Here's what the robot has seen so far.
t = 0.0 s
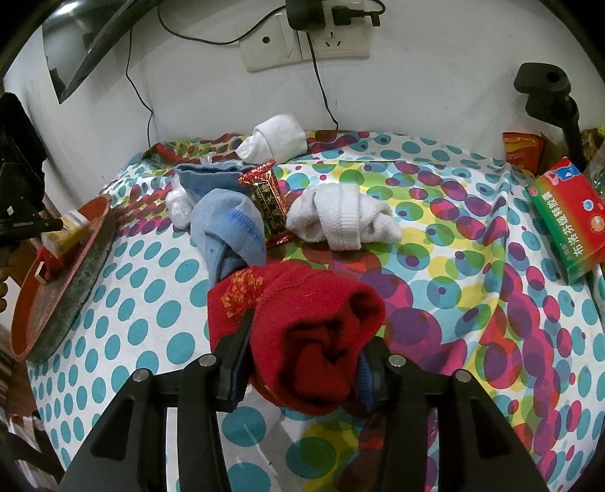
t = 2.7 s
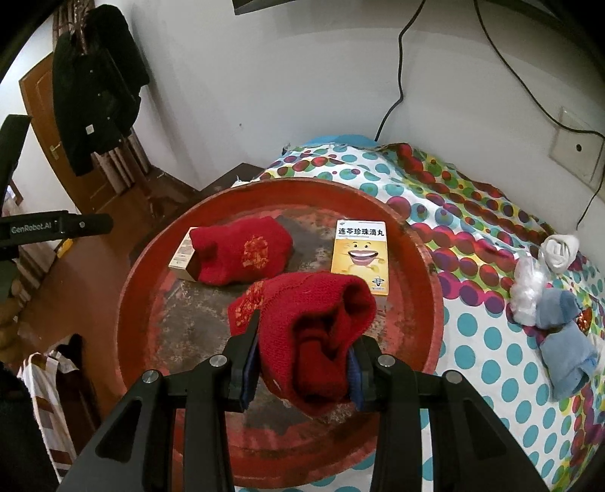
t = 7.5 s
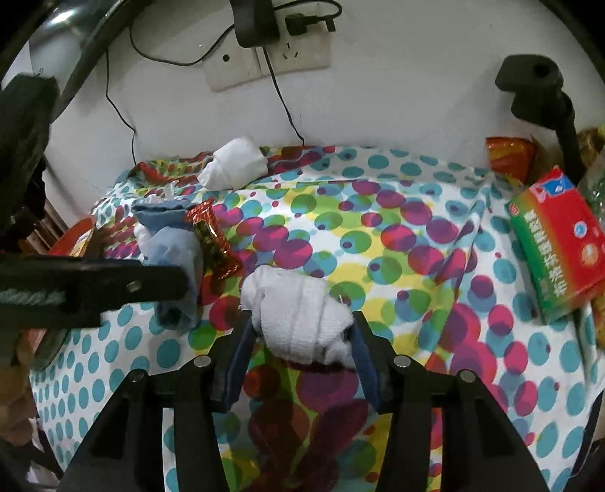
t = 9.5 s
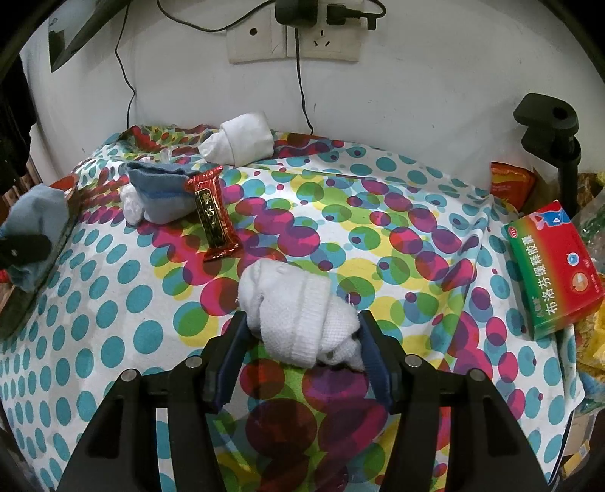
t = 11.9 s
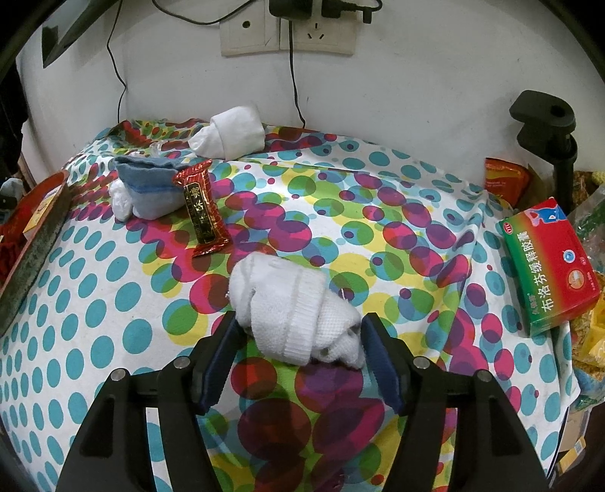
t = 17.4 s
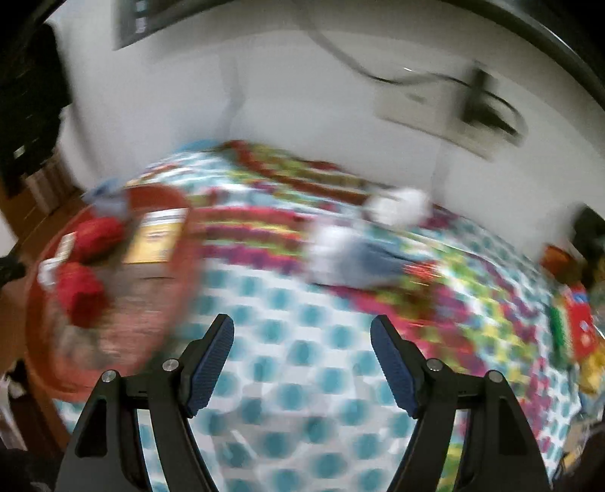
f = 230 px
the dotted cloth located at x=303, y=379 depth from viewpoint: 173 mm.
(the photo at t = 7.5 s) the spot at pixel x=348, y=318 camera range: 102 mm.
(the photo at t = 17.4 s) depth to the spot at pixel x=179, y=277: 231 mm.
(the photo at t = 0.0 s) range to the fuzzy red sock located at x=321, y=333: 81 mm.
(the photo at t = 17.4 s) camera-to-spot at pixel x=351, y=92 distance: 259 mm.
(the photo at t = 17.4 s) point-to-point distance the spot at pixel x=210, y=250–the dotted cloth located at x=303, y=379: 175 mm.
